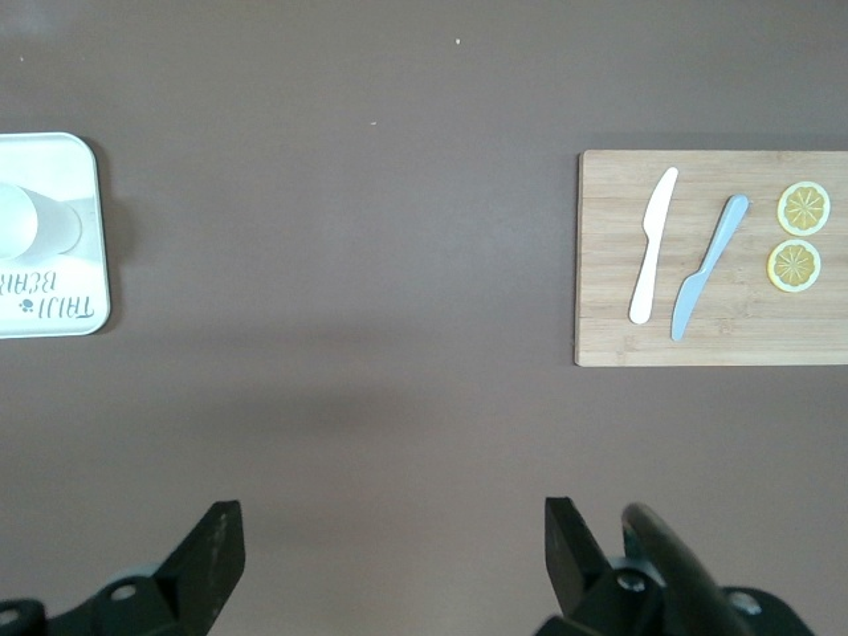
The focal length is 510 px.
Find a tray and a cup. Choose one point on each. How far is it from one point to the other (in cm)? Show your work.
Tray: at (54, 300), depth ≈ 56.8 cm
Cup: at (27, 217), depth ≈ 51.2 cm
Gap in the image plane ≈ 8.2 cm
Depth gap = 56.8 − 51.2 = 5.6 cm
Total distance = √(gap in the image plane² + depth gap²) = √(8.2² + 5.6²) = 9.9 cm
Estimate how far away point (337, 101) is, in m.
0.56
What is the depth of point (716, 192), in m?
0.56
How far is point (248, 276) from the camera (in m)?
0.57
